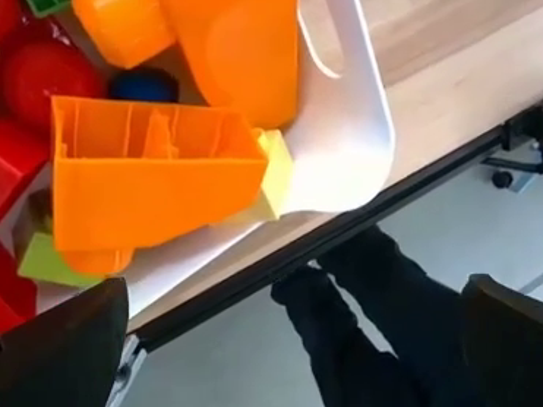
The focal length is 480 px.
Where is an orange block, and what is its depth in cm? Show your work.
Position in the image: (160, 163)
Edge pixels: (54, 185), (259, 185)
Size in the image = 259 - 54 = 205 px
True size: about 6.1 cm
Depth = focal length * true size / size in the image = 480 * 6.1 / 205 = 14.3 cm
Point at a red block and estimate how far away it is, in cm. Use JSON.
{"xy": [0, 158], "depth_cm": 13.8}
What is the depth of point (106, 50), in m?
0.126
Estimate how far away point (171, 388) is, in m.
1.466
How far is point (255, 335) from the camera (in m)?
1.519
